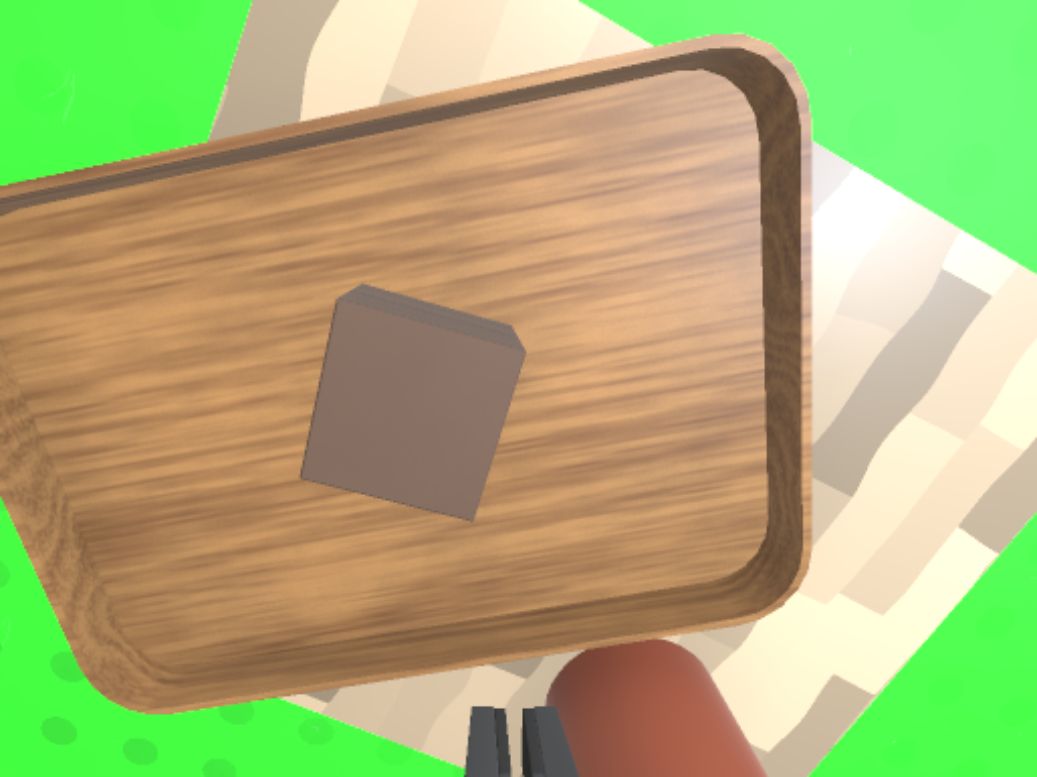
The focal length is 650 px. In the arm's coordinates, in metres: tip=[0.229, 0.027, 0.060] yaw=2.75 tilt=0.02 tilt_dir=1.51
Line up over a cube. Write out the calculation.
Cube: at (410, 402)
Going straight down, the gripper lands at: (482, 462)
Error right in the picture: about -0.025 m
Error up in the picture: about 0.042 m
Picture right, in the arm's axes = (cos(yaw), sin(yaw)) = (cos(2.75), sin(2.75)) = (-0.924, 0.382)
Picture up, in the arm's axes = (-sin(yaw), cos(yaw)) = (-0.382, -0.924)
Move = error right * picture right + error up * picture up = -0.025 * (-0.924, 0.382) + 0.042 * (-0.382, -0.924) = (0.007, -0.048) m
Goal = tip + move = (0.229, 0.027) + (0.007, -0.048) = (0.236, -0.021) m
Distance to move = sqrt(0.007^2 + (-0.048)^2) = 0.049 m
Lined up to begin with (within 0.02 m)? 0.049 >= 0.02, so no
